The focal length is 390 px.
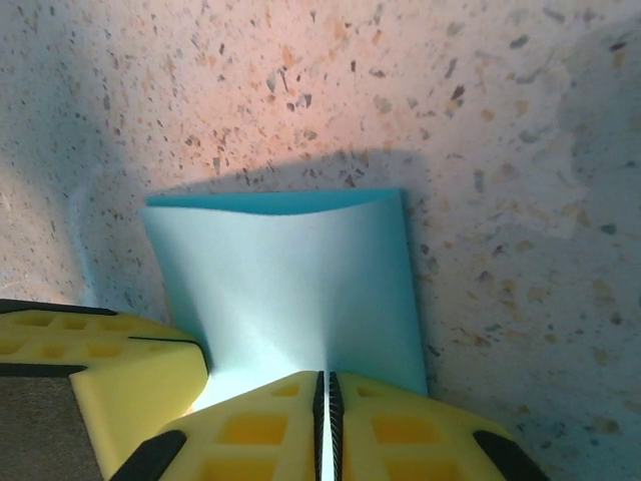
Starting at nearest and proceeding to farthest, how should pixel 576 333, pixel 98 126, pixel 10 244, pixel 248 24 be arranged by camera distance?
pixel 576 333 < pixel 248 24 < pixel 98 126 < pixel 10 244

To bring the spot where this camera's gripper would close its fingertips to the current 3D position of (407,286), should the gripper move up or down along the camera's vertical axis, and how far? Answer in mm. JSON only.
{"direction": "up", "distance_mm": 26}

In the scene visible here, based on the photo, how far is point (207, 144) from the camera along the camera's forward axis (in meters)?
0.102

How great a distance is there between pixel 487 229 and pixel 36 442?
112 mm

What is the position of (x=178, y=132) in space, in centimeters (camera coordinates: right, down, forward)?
(-3.9, -3.1, 10.8)

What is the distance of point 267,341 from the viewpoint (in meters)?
0.104

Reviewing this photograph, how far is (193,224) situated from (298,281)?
1.56 inches

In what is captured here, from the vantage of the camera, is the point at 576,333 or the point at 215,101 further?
the point at 215,101

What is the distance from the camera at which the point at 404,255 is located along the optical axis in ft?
0.248

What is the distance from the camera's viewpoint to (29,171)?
0.180 m

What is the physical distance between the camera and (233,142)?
9.6 centimetres

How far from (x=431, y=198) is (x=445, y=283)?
0.016 m

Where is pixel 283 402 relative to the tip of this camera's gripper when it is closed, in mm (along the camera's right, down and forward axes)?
(-8, -5, -21)

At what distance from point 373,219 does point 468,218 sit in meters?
0.017

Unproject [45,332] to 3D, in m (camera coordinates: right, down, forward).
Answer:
(-0.081, 0.026, 0.114)

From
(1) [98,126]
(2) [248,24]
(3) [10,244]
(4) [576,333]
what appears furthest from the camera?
(3) [10,244]

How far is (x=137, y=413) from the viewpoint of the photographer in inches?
4.15

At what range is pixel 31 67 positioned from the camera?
151 mm

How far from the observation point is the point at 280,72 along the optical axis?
3.25 inches

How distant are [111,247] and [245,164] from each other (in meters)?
0.086

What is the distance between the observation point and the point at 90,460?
98 mm

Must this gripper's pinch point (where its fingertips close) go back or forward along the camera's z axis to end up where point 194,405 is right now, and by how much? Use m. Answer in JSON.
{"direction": "forward", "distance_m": 0.049}

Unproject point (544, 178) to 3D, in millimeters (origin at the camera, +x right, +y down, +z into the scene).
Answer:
(34, -10, 59)

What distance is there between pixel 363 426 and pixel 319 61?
0.067 m

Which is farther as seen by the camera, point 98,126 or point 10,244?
point 10,244

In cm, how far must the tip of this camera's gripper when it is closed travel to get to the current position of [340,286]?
2.8

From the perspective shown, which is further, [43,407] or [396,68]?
[43,407]
